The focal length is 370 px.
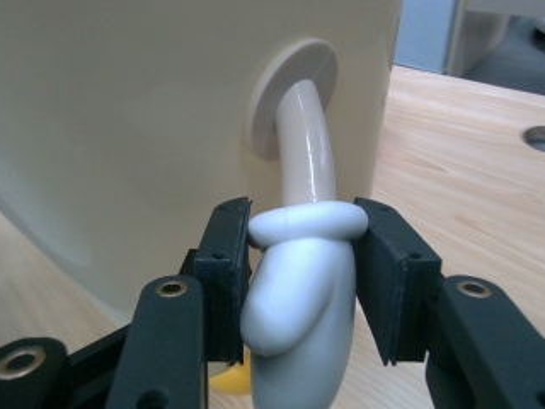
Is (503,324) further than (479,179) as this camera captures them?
No

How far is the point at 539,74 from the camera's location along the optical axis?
149.3 cm

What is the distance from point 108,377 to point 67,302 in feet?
1.000

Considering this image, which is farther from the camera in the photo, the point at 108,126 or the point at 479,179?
the point at 479,179

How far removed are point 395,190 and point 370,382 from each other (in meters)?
0.185

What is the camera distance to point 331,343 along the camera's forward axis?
0.261 ft

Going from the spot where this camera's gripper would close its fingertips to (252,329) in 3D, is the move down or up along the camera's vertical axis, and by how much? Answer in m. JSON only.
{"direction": "down", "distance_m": 0.017}

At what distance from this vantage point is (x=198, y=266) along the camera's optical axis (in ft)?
0.244

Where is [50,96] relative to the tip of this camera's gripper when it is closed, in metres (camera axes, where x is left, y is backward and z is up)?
(0.084, -0.012, 0.045)

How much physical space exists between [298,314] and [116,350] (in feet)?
0.115

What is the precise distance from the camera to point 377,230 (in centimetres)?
8.7

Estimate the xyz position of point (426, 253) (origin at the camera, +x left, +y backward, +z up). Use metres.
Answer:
(-0.032, -0.076, -0.010)

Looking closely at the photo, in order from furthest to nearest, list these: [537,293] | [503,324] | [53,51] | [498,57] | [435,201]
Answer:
[498,57]
[435,201]
[537,293]
[53,51]
[503,324]

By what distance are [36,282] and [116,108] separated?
29.0 centimetres

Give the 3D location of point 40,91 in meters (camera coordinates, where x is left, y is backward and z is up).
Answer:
(0.078, -0.123, 0.038)

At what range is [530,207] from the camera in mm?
319

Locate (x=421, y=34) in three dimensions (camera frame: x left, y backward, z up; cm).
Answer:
(-59.3, -146.8, 67.5)

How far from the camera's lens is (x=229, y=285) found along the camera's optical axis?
0.243 ft

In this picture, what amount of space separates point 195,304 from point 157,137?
0.096 m

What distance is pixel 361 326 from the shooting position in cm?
26.4

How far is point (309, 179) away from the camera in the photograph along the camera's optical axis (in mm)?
100

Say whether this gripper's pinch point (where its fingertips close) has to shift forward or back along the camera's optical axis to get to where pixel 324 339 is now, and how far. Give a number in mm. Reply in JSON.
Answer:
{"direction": "back", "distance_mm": 33}

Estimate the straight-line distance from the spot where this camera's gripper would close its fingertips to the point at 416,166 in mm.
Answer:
304

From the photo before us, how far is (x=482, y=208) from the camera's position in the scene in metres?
0.326

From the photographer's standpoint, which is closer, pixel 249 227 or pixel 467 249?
pixel 249 227

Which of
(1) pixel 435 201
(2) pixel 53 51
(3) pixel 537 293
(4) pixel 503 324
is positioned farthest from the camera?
(1) pixel 435 201

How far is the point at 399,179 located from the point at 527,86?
146.1 centimetres
